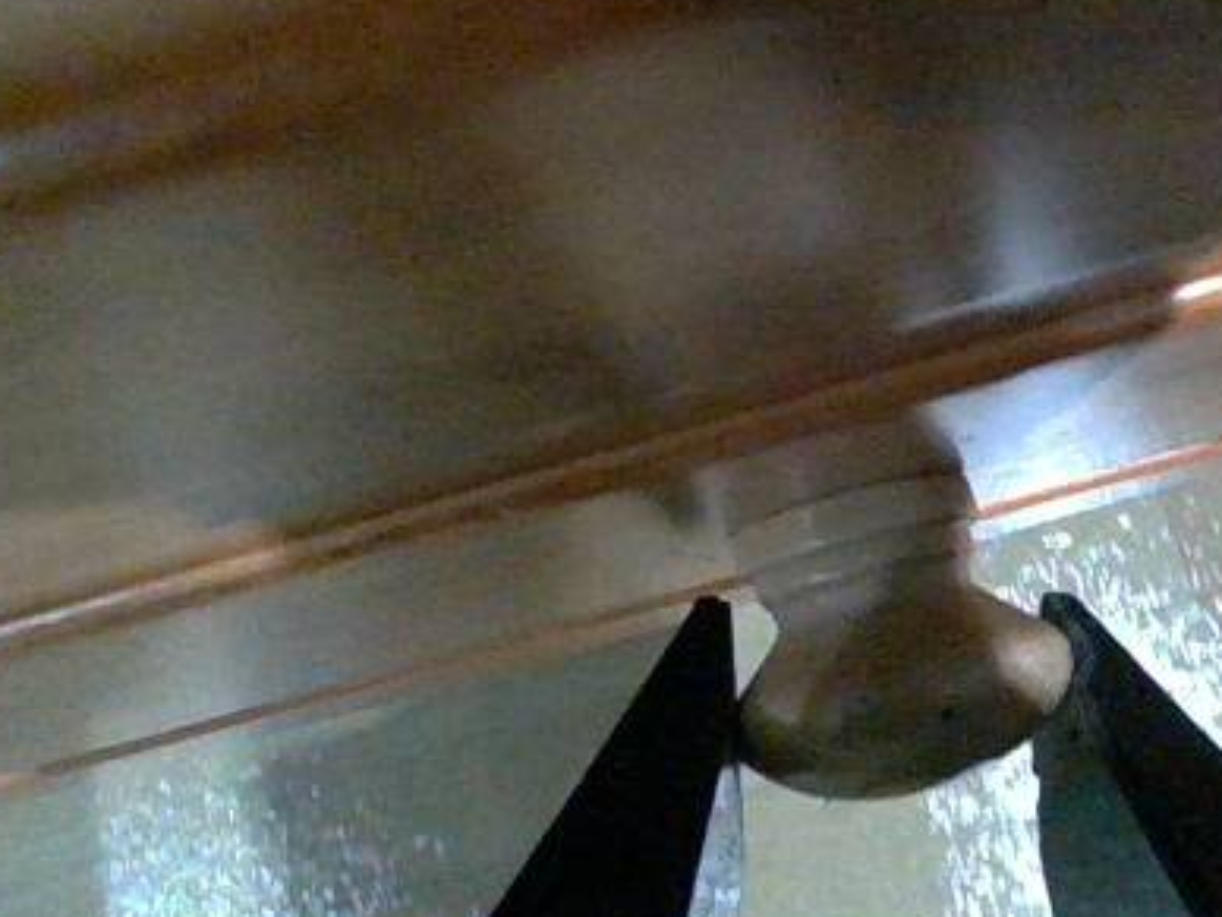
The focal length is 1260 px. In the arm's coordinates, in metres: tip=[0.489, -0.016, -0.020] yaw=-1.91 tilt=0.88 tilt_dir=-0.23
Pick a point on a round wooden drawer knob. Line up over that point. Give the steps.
Round wooden drawer knob: at (899, 694)
Spot straight below the gripper: (874, 639)
Gap right in the picture ≈ 0.001 m
Gap up in the picture ≈ -0.007 m
Picture right, in the arm's axes = (cos(yaw), sin(yaw)) = (cos(-1.91), sin(-1.91)) = (-0.333, -0.943)
Picture up, in the arm's axes = (-sin(yaw), cos(yaw)) = (0.943, -0.333)
Move = gap right × picture right + gap up × picture up = 0.001 × (-0.333, -0.943) + (-0.007) × (0.943, -0.333) = (-0.007, 0.001) m
New position = tip + move = (0.489, -0.016) + (-0.007, 0.001) = (0.482, -0.015) m
Distance to move = √((-0.007)² + 0.001²) = 0.007 m
Lined up before moving (within 0.02 m)? 0.007 < 0.02, so yes
